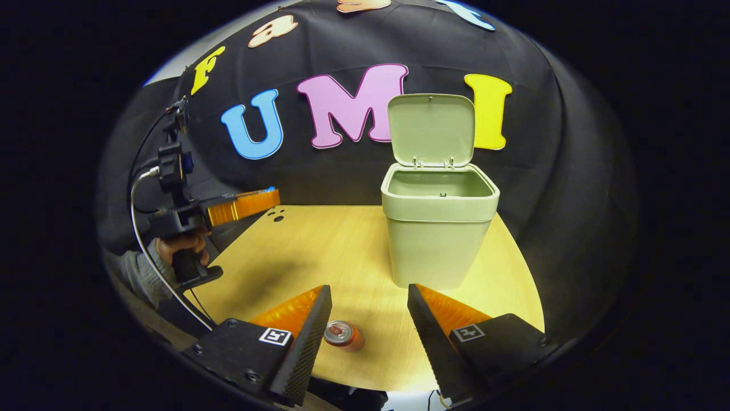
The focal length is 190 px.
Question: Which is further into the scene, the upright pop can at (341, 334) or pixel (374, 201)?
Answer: pixel (374, 201)

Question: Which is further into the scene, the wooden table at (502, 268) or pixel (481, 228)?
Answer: the wooden table at (502, 268)

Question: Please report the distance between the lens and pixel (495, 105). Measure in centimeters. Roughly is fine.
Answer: approx. 35 cm

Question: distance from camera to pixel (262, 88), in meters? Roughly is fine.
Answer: approx. 0.42 m

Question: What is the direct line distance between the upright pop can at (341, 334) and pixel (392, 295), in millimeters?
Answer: approx. 191 mm

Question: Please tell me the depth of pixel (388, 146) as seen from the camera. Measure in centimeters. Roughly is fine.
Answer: approx. 55 cm

